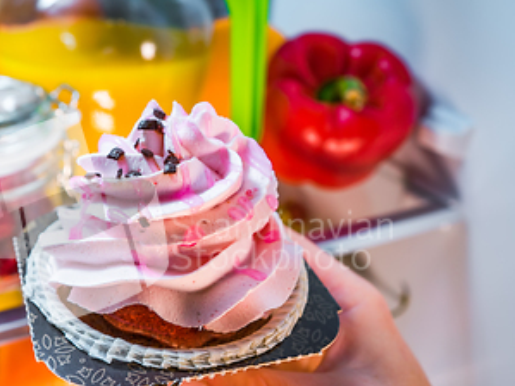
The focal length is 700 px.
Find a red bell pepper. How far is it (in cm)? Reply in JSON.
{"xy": [335, 109], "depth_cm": 36.6}
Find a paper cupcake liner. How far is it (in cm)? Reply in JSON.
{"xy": [148, 354], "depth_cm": 20.6}
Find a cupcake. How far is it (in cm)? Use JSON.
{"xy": [171, 247], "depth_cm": 21.0}
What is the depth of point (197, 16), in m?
0.330
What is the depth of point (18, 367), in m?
0.316
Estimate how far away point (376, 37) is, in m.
0.402
